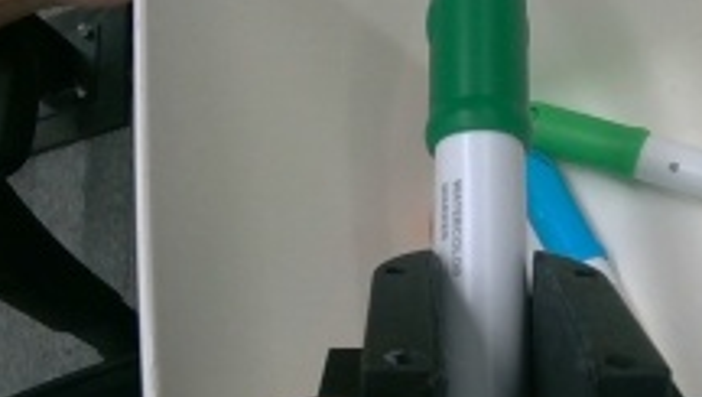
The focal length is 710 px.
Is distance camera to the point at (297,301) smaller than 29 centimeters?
yep
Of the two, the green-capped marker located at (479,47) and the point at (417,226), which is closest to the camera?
the green-capped marker located at (479,47)
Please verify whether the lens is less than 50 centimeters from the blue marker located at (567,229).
yep
